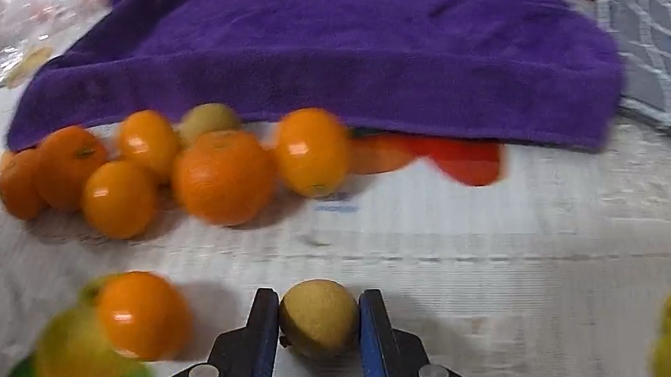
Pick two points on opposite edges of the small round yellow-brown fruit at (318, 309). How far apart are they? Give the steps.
Actual size ≈ 2.4 cm
Edge pixels: (318, 279), (318, 359)
Size in the image = 359 − 279 = 80 px
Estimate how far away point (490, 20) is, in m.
0.23
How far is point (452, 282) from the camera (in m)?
0.13
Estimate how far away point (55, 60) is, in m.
0.21
